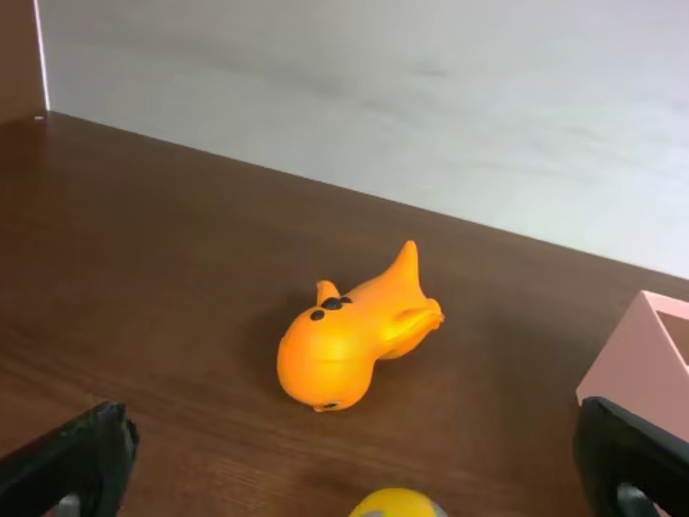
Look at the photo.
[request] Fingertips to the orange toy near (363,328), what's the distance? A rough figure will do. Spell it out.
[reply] Twenty centimetres
